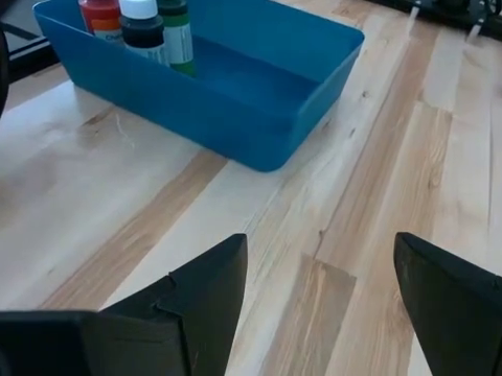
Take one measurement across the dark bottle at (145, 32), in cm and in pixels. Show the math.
True span: about 3.1 cm
Edges: (123, 35), (162, 30)
Span in the image = sqrt((162 - 123)^2 + (35 - 30)^2) = 39 px
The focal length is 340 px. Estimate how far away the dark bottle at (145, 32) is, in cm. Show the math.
Distance from the camera = focal length * true span / span in the image = 340 * 3.1 / 39 = 27.0 cm
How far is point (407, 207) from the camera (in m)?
0.28
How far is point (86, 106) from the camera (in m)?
0.31
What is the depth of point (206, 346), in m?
0.07
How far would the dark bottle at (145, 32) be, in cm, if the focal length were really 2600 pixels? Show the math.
Distance from the camera = focal length * true span / span in the image = 2600 * 3.1 / 39 = 206.7 cm
